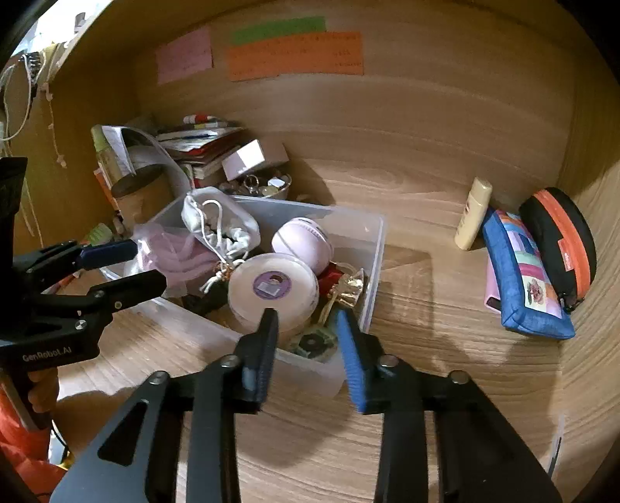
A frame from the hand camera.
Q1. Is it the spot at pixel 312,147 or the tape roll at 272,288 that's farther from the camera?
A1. the spot at pixel 312,147

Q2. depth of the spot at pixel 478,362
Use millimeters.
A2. about 172 mm

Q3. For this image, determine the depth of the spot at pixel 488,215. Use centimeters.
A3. about 25.3 cm

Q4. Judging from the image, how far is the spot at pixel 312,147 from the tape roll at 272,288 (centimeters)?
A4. about 24.8 cm

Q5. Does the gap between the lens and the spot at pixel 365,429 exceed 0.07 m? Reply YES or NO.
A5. YES

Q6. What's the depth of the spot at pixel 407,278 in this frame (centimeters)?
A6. about 26.2 cm

